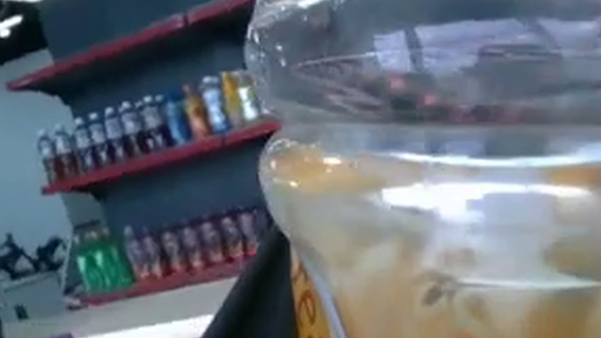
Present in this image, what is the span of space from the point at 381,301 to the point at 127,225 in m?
2.283

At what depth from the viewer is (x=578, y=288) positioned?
7.2 centimetres

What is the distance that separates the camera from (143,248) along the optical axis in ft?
6.761

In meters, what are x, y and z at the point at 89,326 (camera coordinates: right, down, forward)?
(-0.205, 0.157, 0.713)

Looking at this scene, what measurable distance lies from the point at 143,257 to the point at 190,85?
50.7 cm

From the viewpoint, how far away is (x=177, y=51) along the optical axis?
2.086 m

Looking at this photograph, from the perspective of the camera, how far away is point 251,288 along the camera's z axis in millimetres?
103

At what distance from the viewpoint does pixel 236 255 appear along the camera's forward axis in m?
2.055

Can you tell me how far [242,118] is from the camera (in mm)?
2028

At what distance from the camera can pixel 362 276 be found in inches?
3.20

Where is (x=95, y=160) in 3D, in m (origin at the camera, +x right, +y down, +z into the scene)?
(-0.560, -0.016, 2.076)

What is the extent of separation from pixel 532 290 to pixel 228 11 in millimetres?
1882

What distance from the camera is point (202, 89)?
203.8 cm

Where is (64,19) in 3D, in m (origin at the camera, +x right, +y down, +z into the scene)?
(-0.673, -0.427, 2.226)

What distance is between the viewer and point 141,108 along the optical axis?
6.767ft
